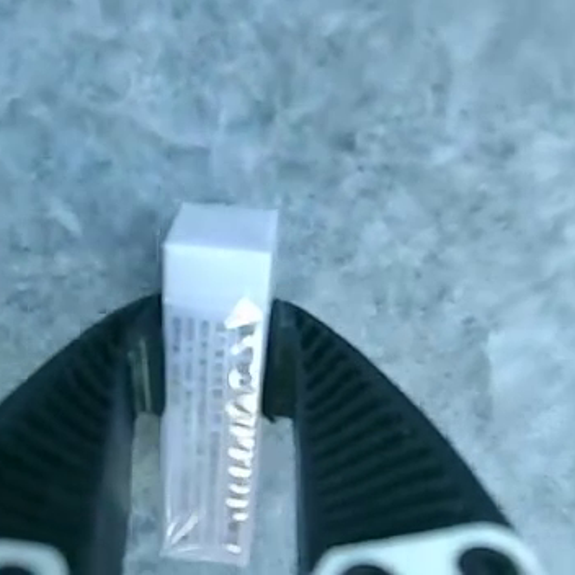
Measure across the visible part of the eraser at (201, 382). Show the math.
Real span ≈ 1.5 cm
Opposite edges: (166, 380), (262, 388)
Span in the image = sqrt((262 - 166)^2 + (388 - 380)^2) = 96 px
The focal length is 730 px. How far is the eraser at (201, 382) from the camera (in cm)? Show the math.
Depth = focal length * real span / span in the image = 730 * 1.5 / 96 = 11.4 cm
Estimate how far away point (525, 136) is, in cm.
12.0
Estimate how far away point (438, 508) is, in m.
0.083
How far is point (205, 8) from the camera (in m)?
0.113
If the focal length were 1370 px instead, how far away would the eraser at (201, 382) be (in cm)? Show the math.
Depth = focal length * real span / span in the image = 1370 * 1.5 / 96 = 21.4 cm
